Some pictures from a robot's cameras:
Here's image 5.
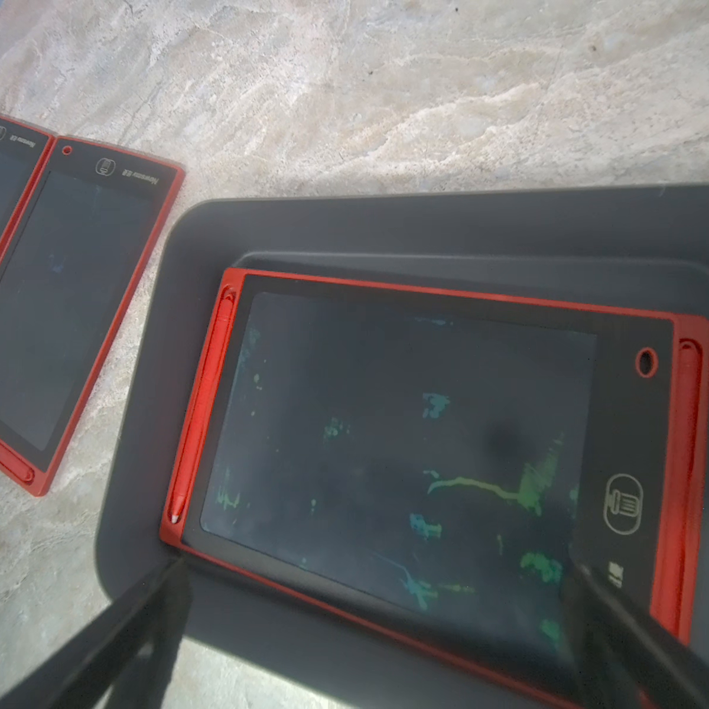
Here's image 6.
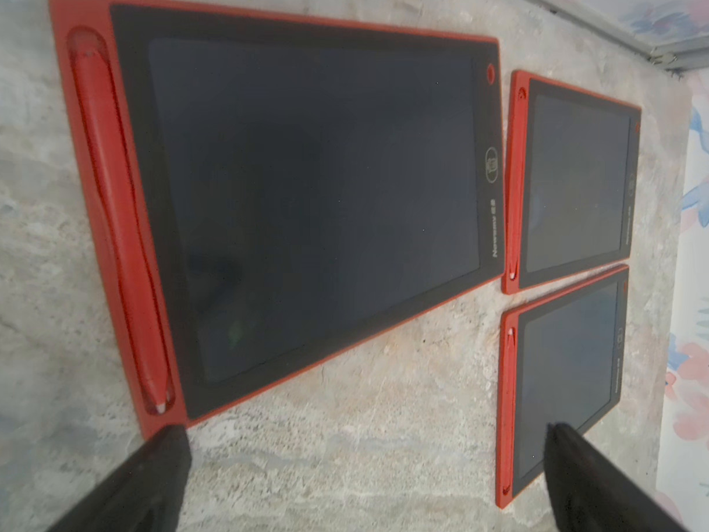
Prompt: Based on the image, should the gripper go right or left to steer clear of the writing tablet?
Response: left

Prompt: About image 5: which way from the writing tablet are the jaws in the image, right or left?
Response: right

